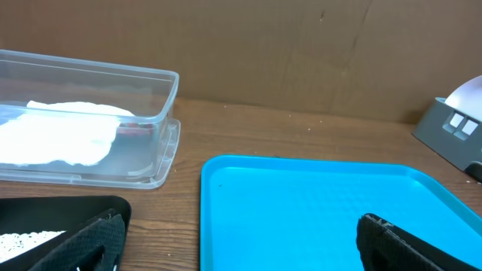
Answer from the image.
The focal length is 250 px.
The white napkin @ x=42, y=139 — how far ahead of the fingertips along the approach axis (inches)? About 7.4 in along the axis.
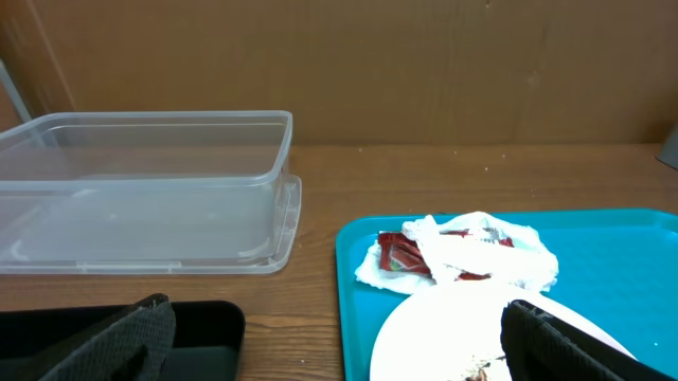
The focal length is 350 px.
The teal tray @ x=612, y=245 — how far ahead of the fingertips along the approach axis (inches)? About 9.5 in along the axis.
